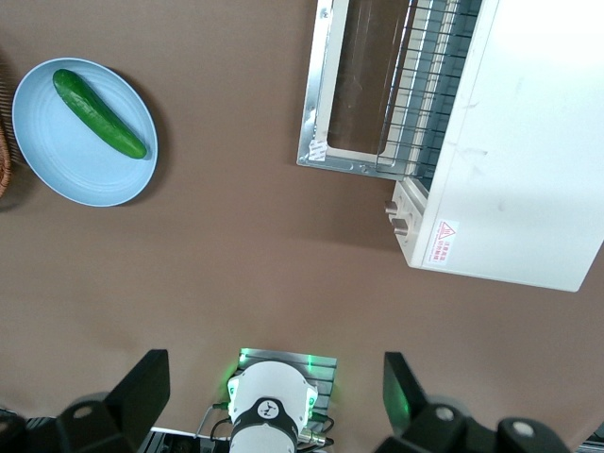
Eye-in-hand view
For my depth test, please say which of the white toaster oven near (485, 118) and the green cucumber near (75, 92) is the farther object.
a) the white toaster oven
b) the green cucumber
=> b) the green cucumber
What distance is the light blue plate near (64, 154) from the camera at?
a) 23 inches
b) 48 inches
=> a) 23 inches
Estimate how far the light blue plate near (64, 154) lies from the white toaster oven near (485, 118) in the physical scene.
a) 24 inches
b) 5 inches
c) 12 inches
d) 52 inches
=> a) 24 inches
